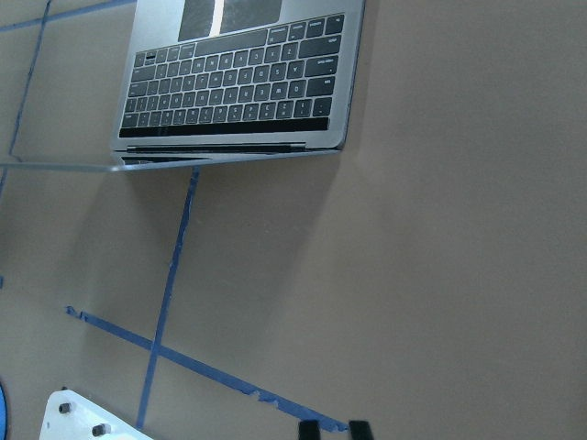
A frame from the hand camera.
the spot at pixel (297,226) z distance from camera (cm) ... 36.2
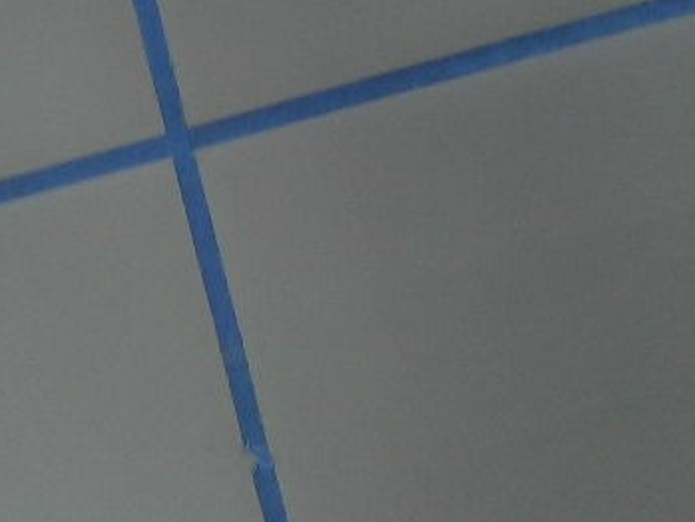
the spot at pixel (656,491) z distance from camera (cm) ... 40.2
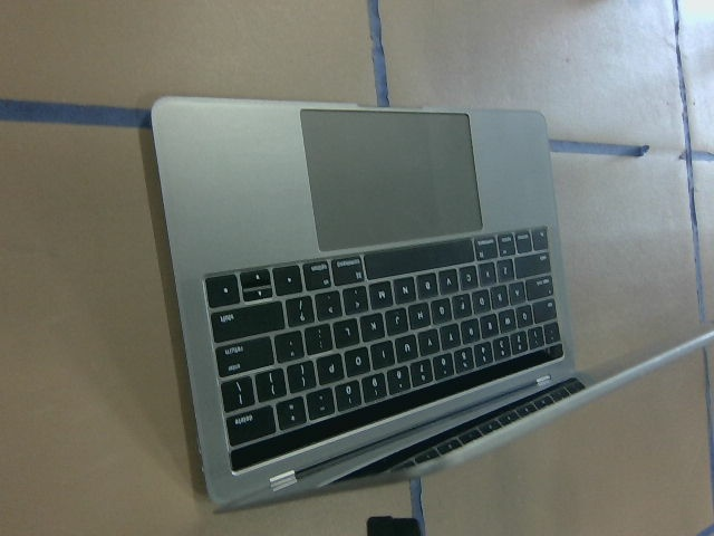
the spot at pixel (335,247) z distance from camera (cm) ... 31.7
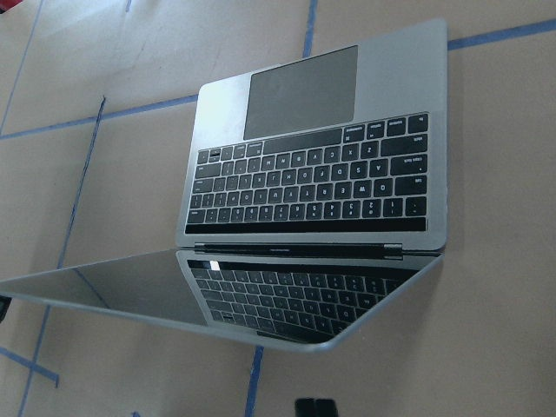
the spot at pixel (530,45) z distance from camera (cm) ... 32.5
